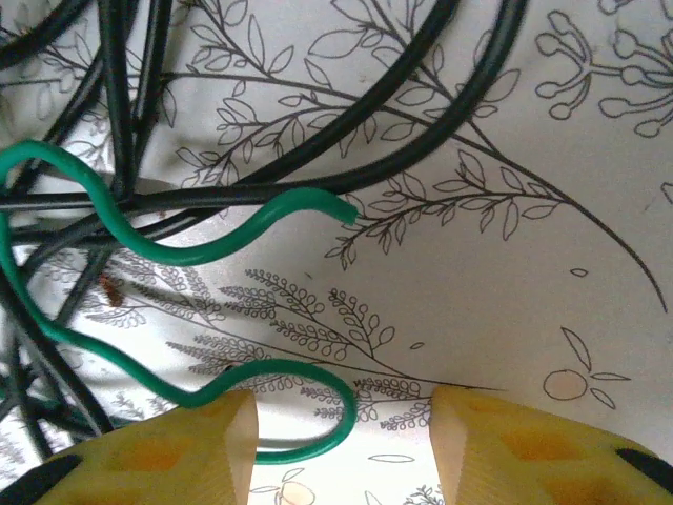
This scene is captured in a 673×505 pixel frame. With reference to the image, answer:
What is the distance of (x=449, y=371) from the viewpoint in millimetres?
88

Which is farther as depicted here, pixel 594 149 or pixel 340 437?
pixel 340 437

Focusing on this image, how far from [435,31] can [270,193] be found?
1.51 inches

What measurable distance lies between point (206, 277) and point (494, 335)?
62 millimetres

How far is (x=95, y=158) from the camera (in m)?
0.083

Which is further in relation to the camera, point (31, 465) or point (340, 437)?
point (31, 465)

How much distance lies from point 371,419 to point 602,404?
0.049 meters

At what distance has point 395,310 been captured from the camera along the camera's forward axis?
8.4 cm

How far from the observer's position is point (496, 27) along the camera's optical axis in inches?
2.50

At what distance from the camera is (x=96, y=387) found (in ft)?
0.350

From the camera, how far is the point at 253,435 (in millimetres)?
90

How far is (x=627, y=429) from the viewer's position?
0.086 metres

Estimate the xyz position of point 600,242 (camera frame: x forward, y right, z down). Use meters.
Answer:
(0.073, 0.047, -0.002)

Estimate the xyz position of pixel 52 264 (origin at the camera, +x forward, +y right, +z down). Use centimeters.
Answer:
(9.4, -6.7, 0.3)

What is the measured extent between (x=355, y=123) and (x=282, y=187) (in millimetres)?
17

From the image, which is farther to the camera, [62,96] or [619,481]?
[62,96]

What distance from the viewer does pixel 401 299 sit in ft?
0.274
